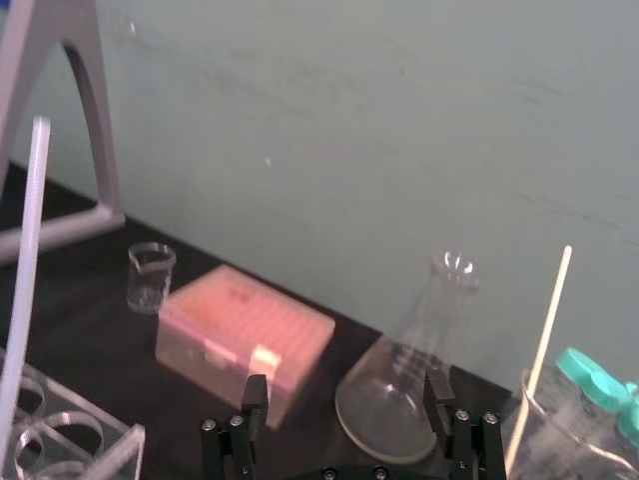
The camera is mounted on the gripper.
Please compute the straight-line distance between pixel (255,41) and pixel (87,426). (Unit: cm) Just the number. 59.4
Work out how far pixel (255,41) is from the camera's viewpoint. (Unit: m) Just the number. 0.635
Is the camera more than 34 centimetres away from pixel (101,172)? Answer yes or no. yes
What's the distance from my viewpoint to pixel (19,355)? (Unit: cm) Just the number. 18.1
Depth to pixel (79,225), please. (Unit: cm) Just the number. 41.7
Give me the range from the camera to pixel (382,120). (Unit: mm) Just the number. 610
